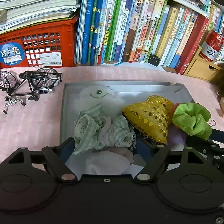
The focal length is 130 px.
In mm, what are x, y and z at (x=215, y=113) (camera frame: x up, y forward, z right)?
(-9, 319, 336)

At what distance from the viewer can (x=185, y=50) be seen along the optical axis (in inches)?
13.63

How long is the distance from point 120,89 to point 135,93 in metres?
0.04

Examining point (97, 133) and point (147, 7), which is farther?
point (147, 7)

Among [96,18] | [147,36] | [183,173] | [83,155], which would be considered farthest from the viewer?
[147,36]

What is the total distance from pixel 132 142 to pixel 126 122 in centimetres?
3.0

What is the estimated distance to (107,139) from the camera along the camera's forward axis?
0.17 metres

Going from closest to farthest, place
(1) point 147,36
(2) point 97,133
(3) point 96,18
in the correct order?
1. (2) point 97,133
2. (3) point 96,18
3. (1) point 147,36

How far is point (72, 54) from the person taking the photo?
28.7 centimetres

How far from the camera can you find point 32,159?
0.08 metres

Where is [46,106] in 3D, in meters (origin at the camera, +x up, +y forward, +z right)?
(0.010, 0.241, -0.136)

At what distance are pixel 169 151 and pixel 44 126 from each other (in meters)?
0.21

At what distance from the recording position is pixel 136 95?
0.29m

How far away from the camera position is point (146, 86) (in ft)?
0.95

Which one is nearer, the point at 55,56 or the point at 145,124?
the point at 145,124

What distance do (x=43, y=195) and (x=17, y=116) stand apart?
24.4 cm

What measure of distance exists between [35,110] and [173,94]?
0.33m

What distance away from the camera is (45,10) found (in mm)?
168

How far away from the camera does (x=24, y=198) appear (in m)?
0.04

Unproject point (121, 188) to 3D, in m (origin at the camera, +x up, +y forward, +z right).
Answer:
(-0.036, 0.053, 0.005)

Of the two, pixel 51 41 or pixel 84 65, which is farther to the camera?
pixel 84 65

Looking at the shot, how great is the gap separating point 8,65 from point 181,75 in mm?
561

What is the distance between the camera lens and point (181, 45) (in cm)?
34.0
